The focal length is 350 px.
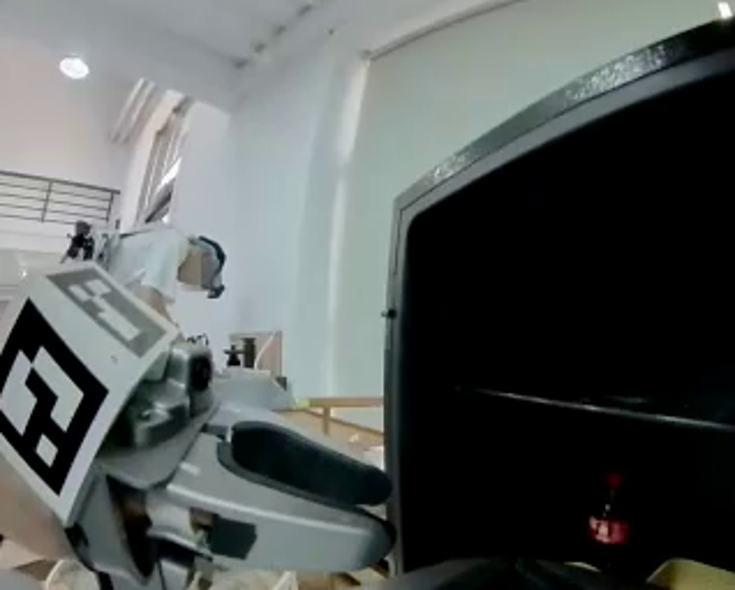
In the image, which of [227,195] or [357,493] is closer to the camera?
[357,493]

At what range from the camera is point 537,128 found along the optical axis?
0.588 ft

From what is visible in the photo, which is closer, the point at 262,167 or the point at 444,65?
the point at 444,65

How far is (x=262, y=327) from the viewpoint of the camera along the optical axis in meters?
1.876

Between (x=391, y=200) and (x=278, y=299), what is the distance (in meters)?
0.697

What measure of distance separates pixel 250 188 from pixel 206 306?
2.622 feet

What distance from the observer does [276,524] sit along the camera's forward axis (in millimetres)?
124

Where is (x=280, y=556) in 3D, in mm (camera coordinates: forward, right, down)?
(122, -43, 98)

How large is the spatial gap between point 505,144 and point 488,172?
0.020 meters

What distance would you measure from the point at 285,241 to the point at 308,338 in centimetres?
47.8

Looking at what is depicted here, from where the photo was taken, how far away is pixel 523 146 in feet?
0.615

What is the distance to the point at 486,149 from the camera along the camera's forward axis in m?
0.222

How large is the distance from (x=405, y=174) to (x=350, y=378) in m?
0.947

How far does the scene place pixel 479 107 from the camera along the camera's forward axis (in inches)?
54.16

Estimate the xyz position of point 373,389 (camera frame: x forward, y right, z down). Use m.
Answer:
(1.559, 0.012, 0.413)

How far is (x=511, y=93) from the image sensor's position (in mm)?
1279

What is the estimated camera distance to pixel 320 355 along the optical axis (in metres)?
1.738

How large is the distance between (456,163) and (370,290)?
4.546ft

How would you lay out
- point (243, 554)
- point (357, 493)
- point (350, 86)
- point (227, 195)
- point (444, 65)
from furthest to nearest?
1. point (227, 195)
2. point (350, 86)
3. point (444, 65)
4. point (357, 493)
5. point (243, 554)

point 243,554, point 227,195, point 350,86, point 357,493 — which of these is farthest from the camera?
point 227,195

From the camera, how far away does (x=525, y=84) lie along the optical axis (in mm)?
1243

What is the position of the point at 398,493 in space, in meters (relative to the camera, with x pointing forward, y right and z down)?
(0.272, 0.017, 0.167)

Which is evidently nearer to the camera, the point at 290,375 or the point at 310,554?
the point at 310,554
